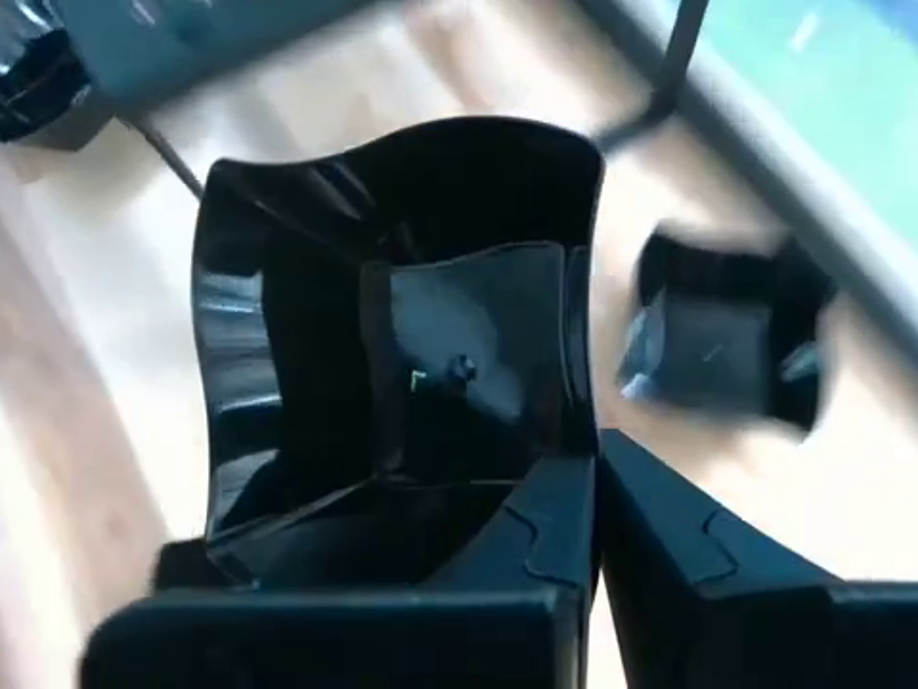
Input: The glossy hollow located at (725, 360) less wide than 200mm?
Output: Yep.
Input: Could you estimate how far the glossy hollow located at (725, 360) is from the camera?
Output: Approximately 28.9cm.
